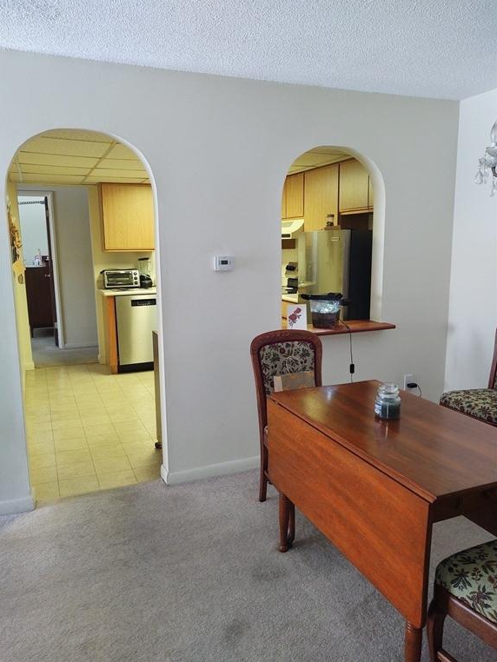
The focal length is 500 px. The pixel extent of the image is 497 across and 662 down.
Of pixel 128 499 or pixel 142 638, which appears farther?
pixel 128 499

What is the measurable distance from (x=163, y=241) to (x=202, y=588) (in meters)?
1.82

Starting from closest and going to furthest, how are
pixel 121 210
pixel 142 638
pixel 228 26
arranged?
pixel 142 638, pixel 228 26, pixel 121 210

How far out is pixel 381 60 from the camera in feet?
9.01

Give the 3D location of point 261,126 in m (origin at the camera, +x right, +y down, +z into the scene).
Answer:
(0.08, -1.25, 3.06)

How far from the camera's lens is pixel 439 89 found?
10.8 feet

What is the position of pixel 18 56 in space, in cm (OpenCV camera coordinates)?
(-116, -139, 253)

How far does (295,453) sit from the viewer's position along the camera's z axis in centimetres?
213

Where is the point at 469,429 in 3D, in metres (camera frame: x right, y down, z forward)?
(0.85, 0.38, 1.93)

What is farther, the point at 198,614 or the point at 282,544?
the point at 282,544

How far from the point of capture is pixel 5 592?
2.18 metres

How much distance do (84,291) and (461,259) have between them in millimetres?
5183

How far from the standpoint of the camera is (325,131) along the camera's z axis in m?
3.22

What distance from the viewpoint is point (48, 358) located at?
6.71 m

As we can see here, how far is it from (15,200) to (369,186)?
407 centimetres

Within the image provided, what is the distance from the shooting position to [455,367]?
150 inches

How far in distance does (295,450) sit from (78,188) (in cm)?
586

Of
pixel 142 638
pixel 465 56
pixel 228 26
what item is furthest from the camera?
pixel 465 56

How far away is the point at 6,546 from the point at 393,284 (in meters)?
2.88

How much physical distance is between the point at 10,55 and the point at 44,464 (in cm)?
251

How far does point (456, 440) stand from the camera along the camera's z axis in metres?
1.82

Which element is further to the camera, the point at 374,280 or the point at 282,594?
the point at 374,280

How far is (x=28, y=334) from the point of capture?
611 cm
